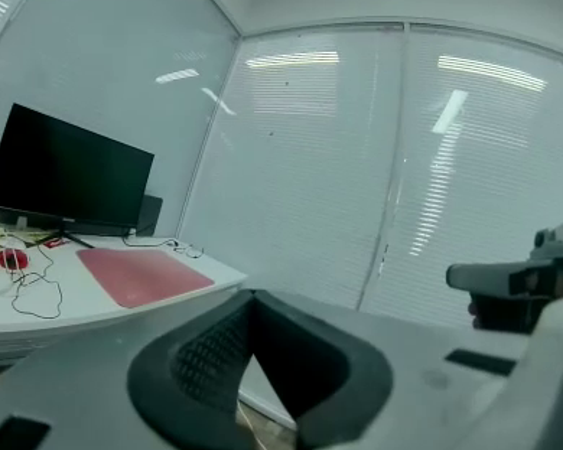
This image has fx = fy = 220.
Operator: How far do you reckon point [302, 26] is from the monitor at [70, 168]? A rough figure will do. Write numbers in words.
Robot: one thousand six hundred two millimetres
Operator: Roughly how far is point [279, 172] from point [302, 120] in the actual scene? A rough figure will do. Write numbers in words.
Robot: three hundred twenty-six millimetres
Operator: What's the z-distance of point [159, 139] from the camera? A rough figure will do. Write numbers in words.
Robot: one thousand thirty-seven millimetres
